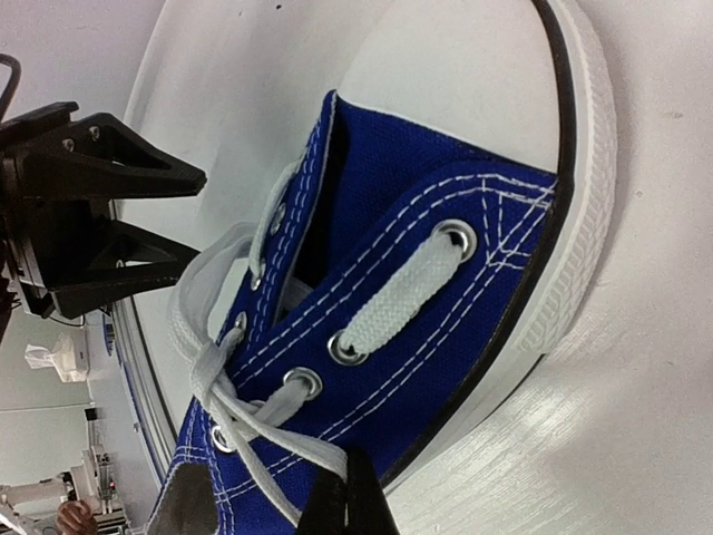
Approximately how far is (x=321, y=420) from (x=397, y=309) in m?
0.037

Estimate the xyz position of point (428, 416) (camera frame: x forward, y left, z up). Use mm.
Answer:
(92, -20, -38)

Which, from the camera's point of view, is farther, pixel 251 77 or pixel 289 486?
pixel 251 77

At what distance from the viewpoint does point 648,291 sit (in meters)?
0.077

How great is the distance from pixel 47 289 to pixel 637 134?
23.5 centimetres

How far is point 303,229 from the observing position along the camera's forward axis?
0.094 m

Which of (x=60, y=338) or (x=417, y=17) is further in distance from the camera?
(x=60, y=338)

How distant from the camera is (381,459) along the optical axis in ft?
0.315

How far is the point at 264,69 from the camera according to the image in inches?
8.15

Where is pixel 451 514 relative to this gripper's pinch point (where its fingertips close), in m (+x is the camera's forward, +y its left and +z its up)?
(0.021, -0.035, -0.037)

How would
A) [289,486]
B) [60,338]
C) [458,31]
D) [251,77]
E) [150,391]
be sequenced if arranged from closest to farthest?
[458,31]
[289,486]
[251,77]
[150,391]
[60,338]

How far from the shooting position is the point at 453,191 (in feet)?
0.239

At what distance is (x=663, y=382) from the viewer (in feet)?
0.238

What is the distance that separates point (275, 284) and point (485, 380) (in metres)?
0.057

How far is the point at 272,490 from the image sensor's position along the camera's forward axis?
8.9 centimetres

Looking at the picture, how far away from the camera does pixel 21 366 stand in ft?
4.027

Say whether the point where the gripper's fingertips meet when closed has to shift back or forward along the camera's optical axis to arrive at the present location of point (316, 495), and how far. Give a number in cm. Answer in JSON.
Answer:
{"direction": "back", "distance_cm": 2.4}

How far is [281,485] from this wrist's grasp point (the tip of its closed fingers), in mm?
23

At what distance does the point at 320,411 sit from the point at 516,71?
8.9 centimetres

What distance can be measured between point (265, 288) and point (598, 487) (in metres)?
0.111

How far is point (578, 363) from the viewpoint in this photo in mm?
90

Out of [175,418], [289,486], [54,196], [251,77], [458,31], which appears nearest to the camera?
[458,31]

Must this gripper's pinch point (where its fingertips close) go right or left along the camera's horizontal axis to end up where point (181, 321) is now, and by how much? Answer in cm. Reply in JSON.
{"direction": "left", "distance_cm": 4.7}

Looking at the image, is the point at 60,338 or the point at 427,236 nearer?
the point at 427,236

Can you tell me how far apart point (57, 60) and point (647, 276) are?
0.692m

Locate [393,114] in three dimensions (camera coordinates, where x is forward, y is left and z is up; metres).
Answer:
(0.081, -0.010, 0.035)

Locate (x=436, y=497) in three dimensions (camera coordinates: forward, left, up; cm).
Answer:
(12.0, -3.2, -8.3)
